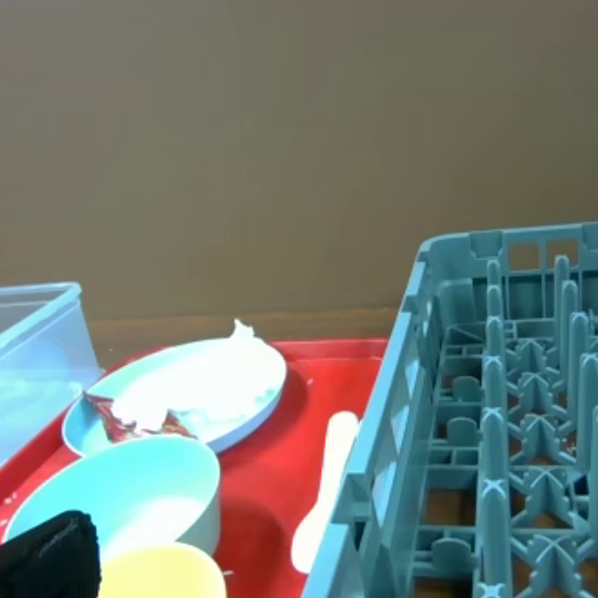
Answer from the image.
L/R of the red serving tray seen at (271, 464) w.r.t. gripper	left
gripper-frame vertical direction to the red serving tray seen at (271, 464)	down
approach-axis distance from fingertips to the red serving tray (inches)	10.7
